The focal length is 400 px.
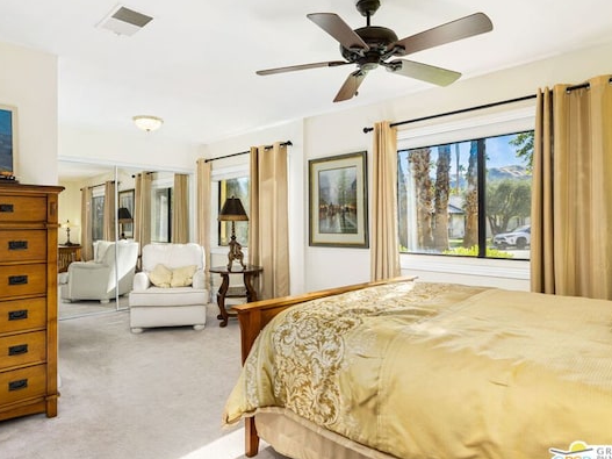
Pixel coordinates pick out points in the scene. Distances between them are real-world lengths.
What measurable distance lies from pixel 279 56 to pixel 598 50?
2416mm

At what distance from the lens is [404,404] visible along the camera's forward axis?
1447 millimetres

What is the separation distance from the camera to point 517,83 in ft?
11.5

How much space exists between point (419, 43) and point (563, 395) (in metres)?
1.82

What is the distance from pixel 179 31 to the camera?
9.13 feet

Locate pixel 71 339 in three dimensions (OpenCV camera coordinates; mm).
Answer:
(-2459, 1156, 4029)

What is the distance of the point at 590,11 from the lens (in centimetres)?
270

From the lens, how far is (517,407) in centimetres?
124

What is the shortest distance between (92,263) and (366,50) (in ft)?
15.2

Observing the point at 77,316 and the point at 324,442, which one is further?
the point at 77,316

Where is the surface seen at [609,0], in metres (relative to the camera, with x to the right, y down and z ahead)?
(1.86, -1.41, 2.58)

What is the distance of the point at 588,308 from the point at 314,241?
3.10 m

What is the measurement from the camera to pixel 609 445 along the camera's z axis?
112 centimetres

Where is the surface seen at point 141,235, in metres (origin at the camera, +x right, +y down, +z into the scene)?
(-2.46, 0.09, 5.79)

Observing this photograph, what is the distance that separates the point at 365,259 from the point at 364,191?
0.76m

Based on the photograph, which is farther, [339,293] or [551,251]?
[551,251]

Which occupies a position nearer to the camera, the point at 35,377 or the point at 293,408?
the point at 293,408

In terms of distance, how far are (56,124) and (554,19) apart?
12.0 ft

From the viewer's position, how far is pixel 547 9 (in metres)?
2.66

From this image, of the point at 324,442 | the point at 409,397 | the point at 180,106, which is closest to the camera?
the point at 409,397

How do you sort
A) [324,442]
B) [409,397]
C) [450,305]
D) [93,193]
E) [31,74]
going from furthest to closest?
[93,193]
[31,74]
[450,305]
[324,442]
[409,397]

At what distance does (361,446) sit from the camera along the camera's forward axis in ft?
5.10

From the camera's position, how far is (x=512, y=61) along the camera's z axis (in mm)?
3439
